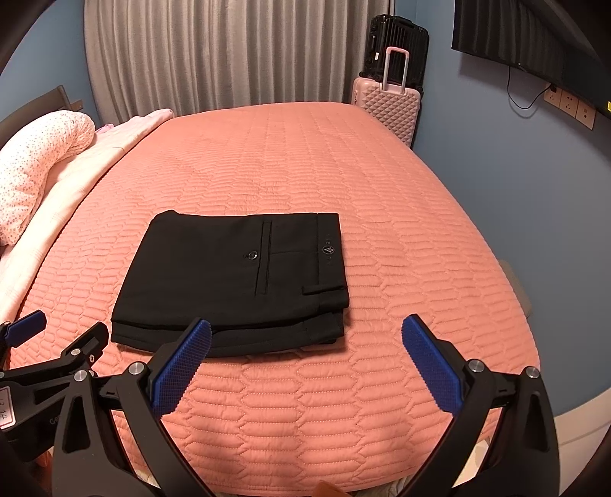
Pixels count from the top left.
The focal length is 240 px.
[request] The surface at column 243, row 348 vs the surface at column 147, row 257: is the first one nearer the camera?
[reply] Yes.
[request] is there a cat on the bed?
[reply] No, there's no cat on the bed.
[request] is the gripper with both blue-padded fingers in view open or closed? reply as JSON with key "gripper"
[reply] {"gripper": "open"}
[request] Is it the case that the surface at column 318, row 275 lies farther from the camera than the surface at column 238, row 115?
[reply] No.
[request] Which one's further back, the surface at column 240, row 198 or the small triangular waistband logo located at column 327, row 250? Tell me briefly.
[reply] I'd go with the surface at column 240, row 198.
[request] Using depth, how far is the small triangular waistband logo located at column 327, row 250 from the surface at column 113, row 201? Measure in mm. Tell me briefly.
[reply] Around 571 mm.
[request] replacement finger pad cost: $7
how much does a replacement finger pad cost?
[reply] $7
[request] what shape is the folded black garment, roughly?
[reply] roughly rectangular
